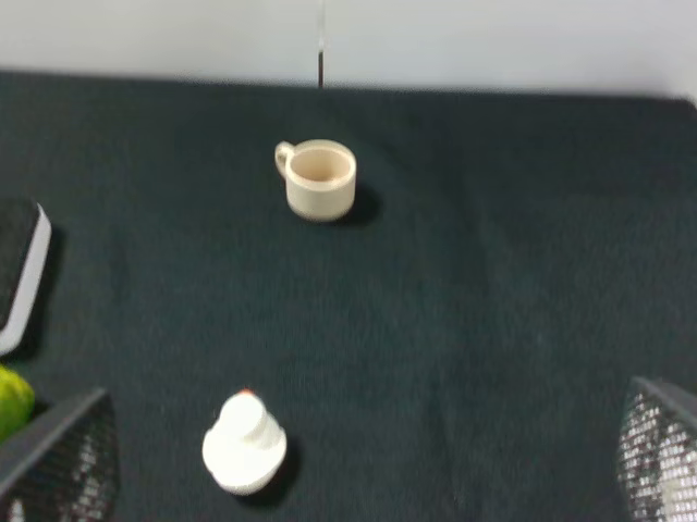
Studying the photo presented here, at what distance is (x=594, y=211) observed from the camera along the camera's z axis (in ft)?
1.792

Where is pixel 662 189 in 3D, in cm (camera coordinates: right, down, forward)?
(26.4, -6.1, 56.8)

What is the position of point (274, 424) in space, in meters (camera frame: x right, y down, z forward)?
(-0.043, 0.092, 0.378)

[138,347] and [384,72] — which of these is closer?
[138,347]

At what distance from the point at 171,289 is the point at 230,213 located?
0.086 metres

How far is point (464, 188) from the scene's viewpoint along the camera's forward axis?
558 millimetres

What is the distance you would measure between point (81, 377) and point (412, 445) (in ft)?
0.692

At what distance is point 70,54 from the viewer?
645 millimetres

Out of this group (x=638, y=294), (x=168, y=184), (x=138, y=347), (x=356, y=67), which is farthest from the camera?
(x=356, y=67)

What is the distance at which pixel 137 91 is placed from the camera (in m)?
0.627

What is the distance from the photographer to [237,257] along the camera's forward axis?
49.5cm

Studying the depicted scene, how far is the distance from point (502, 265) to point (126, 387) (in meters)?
0.278

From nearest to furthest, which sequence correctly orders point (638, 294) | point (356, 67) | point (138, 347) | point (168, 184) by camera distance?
point (138, 347) < point (638, 294) < point (168, 184) < point (356, 67)

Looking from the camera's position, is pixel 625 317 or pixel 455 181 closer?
pixel 625 317

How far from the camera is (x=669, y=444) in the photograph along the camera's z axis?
0.375 ft

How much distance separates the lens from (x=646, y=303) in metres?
0.482

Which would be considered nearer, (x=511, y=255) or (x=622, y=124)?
(x=511, y=255)

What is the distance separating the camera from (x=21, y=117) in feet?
1.947

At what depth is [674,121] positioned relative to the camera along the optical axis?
635 mm

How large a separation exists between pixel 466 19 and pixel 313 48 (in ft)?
0.482

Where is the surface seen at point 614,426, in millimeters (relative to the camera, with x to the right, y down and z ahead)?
(163, 102, 414)

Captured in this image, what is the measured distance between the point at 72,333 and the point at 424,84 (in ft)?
1.355

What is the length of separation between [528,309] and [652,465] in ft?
1.181
